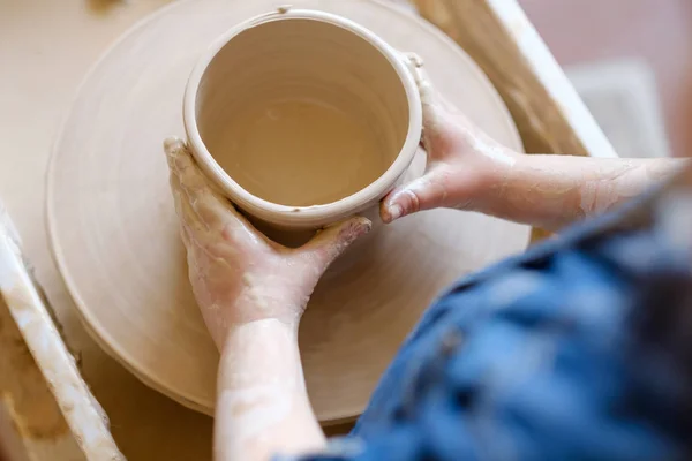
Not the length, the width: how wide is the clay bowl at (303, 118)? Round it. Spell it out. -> fifteen centimetres
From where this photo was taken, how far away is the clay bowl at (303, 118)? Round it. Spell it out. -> seventy-nine centimetres
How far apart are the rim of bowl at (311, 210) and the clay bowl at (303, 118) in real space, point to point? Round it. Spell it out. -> fifteen centimetres
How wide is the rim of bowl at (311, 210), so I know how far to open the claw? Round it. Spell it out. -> fourteen centimetres
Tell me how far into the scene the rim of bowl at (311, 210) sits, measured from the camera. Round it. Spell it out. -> sixty-five centimetres
